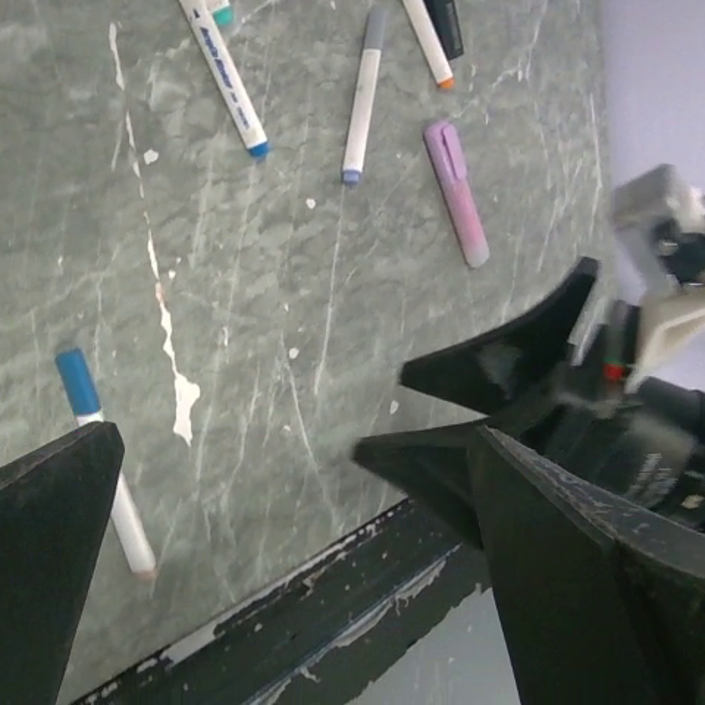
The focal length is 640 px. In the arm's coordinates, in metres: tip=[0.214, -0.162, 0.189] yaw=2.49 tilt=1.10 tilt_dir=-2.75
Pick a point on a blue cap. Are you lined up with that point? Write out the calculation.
Blue cap: at (71, 363)
Going straight down, the gripper lands at: (12, 390)
Offset right in the picture ≈ 0.024 m
Offset up in the picture ≈ 0.012 m
Picture right, in the arm's axes = (cos(yaw), sin(yaw)) = (cos(2.49), sin(2.49)) = (-0.795, 0.606)
Picture up, in the arm's axes = (-sin(yaw), cos(yaw)) = (-0.606, -0.795)
Move = offset right · picture right + offset up · picture up = 0.024 · (-0.795, 0.606) + 0.012 · (-0.606, -0.795) = (-0.026, 0.005) m
New position = tip + move = (0.214, -0.162) + (-0.026, 0.005) = (0.188, -0.157) m
Distance to move = √((-0.026)² + 0.005²) = 0.026 m
Lined up (within 0.02 m)? 0.026 ≥ 0.02, so no
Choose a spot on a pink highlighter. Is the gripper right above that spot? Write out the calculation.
Pink highlighter: at (438, 132)
Going straight down, the gripper lands at: (12, 390)
Offset right in the picture ≈ 0.291 m
Offset up in the picture ≈ 0.182 m
Picture right, in the arm's axes = (cos(yaw), sin(yaw)) = (cos(2.49), sin(2.49)) = (-0.795, 0.606)
Picture up, in the arm's axes = (-sin(yaw), cos(yaw)) = (-0.606, -0.795)
Move = offset right · picture right + offset up · picture up = 0.291 · (-0.795, 0.606) + 0.182 · (-0.606, -0.795) = (-0.342, 0.032) m
New position = tip + move = (0.214, -0.162) + (-0.342, 0.032) = (-0.128, -0.130) m
Distance to move = √((-0.342)² + 0.032²) = 0.343 m
Lined up (within 0.02 m)? 0.343 ≥ 0.02, so no
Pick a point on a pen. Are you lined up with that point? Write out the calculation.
Pen: at (373, 35)
Going straight down, the gripper lands at: (12, 390)
Offset right in the picture ≈ 0.229 m
Offset up in the picture ≈ 0.235 m
Picture right, in the arm's axes = (cos(yaw), sin(yaw)) = (cos(2.49), sin(2.49)) = (-0.795, 0.606)
Picture up, in the arm's axes = (-sin(yaw), cos(yaw)) = (-0.606, -0.795)
Move = offset right · picture right + offset up · picture up = 0.229 · (-0.795, 0.606) + 0.235 · (-0.606, -0.795) = (-0.324, -0.048) m
New position = tip + move = (0.214, -0.162) + (-0.324, -0.048) = (-0.110, -0.210) m
Distance to move = √((-0.324)² + (-0.048)²) = 0.328 m
Lined up (within 0.02 m)? 0.328 ≥ 0.02, so no
